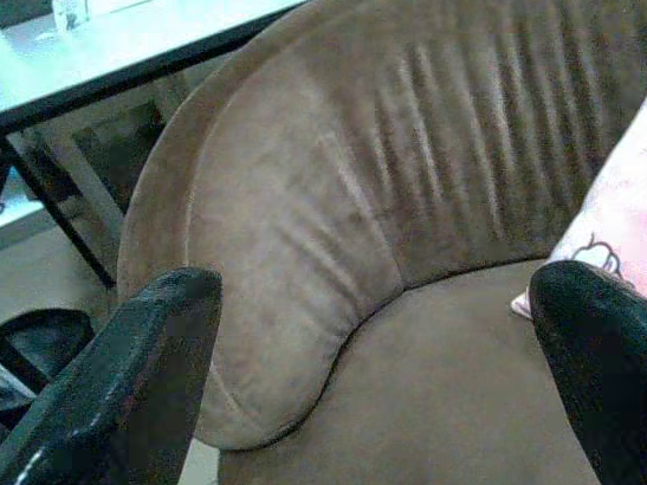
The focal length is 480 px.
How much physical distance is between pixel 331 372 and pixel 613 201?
35.4 cm

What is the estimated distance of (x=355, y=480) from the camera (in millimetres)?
468

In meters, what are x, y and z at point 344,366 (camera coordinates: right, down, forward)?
(0.026, 0.148, 0.579)

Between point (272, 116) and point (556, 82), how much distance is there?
318 millimetres

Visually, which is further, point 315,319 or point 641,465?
point 315,319

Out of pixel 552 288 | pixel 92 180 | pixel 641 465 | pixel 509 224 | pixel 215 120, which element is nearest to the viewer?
pixel 641 465

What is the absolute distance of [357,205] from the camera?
55.9cm

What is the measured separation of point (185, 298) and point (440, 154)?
517mm

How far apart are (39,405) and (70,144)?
1.333 meters

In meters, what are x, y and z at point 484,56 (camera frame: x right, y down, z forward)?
(0.182, -0.210, 0.537)

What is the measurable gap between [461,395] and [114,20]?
2.615 ft

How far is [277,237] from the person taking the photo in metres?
0.496

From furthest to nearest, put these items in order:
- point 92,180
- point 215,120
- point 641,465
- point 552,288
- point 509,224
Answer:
point 92,180 → point 509,224 → point 215,120 → point 552,288 → point 641,465

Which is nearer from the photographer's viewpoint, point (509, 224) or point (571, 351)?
point (571, 351)

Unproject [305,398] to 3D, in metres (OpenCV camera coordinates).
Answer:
(-0.019, 0.168, 0.524)

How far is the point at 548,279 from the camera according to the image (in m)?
0.093

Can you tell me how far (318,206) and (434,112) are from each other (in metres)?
0.173

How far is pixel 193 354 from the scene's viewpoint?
0.282ft

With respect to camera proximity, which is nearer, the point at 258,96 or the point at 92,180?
the point at 258,96

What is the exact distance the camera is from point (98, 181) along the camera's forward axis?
1.295 metres

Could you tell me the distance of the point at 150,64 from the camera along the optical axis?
58.8 centimetres

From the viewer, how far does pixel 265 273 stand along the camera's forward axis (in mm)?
480

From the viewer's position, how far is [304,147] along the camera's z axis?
0.523 meters
